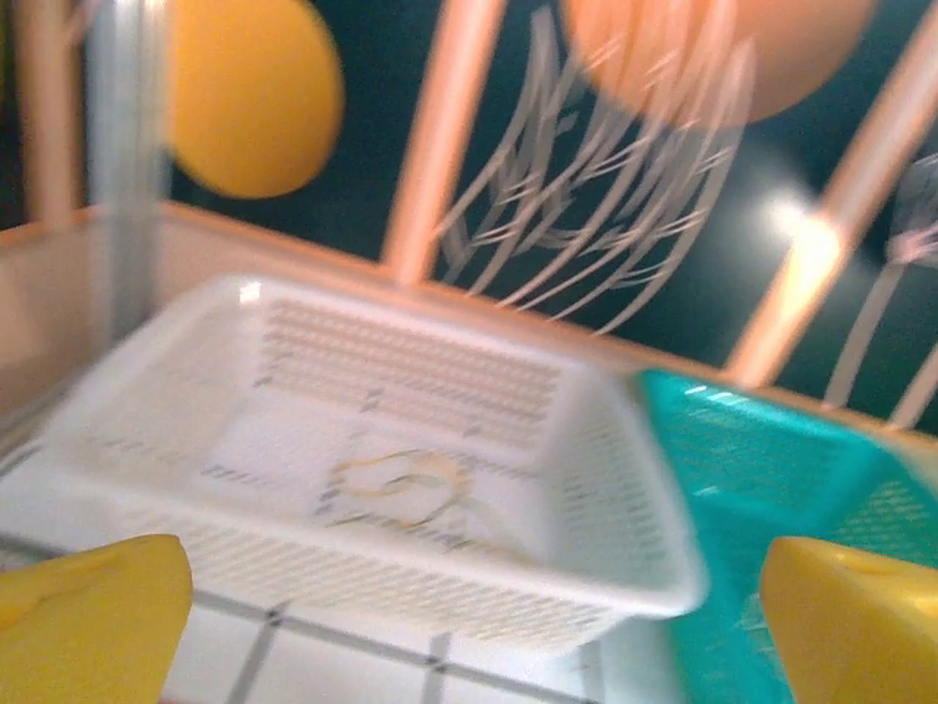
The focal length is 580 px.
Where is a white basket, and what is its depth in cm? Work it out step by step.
Pixel: (440, 580)
Edge pixels: (71, 396), (697, 552)
Apparent span = √((697 − 71)² + (552 − 396)²) = 645 px
Actual span ≈ 35.1 cm
Distance = focal length × actual span / apparent span = 580 × 35.1 / 645 = 31.6 cm
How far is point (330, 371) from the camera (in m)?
0.504
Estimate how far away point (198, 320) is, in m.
0.411
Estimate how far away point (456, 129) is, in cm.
49.2
